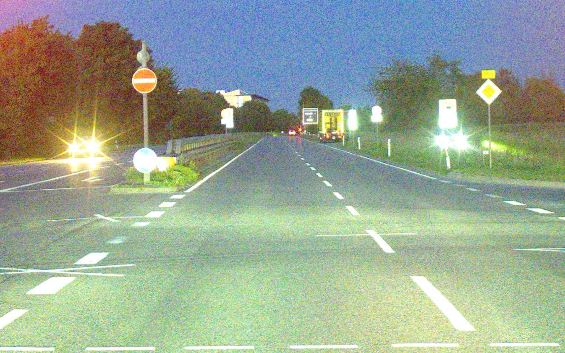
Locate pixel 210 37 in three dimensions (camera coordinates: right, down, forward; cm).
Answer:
(-177, -341, 3527)

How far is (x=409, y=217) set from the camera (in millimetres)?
25188

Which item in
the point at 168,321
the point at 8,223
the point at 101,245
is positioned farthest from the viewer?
the point at 8,223

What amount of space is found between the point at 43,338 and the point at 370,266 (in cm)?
628

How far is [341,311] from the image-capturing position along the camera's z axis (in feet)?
39.7

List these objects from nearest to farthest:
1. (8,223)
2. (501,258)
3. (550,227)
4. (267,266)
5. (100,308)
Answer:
(100,308) → (267,266) → (501,258) → (550,227) → (8,223)

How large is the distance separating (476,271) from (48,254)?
17.7ft

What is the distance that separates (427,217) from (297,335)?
14671mm

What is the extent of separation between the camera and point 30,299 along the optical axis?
1293 centimetres

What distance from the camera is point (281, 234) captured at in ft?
68.4

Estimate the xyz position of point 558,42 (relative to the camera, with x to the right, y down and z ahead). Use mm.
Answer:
(8754, -4216, 45542)

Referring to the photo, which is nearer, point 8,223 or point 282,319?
point 282,319

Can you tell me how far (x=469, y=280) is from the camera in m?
14.6

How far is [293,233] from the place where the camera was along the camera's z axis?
21.3 metres

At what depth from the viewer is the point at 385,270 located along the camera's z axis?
51.6ft

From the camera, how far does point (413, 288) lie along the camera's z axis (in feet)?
45.2

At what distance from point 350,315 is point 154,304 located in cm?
186

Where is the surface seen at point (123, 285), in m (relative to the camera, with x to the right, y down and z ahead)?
(-1.57, 1.07, 14.16)

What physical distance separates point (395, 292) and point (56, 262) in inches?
188

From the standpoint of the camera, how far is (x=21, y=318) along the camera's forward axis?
38.3 feet

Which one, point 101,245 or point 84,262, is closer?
point 84,262

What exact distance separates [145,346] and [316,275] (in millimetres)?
5089

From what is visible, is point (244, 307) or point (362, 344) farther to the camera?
point (244, 307)
